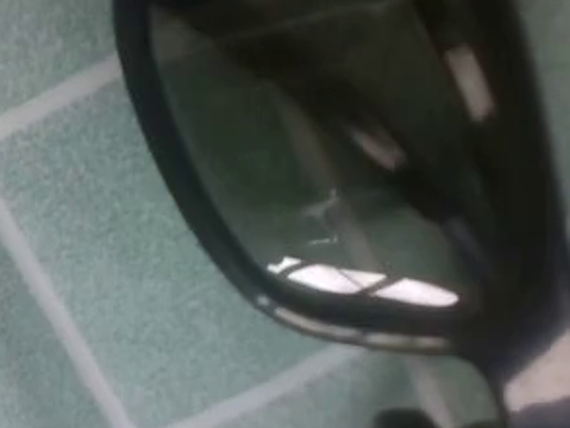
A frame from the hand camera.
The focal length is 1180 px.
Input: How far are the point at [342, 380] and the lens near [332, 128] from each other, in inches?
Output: It's about 1.4 in.
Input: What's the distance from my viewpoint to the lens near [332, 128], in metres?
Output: The depth is 0.149 m.
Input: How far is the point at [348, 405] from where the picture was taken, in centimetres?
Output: The depth is 16.2 cm.
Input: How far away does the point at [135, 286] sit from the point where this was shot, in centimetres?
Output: About 15.2 cm from the camera.
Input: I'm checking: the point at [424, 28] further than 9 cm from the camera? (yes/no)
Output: yes
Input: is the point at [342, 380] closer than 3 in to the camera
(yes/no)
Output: no
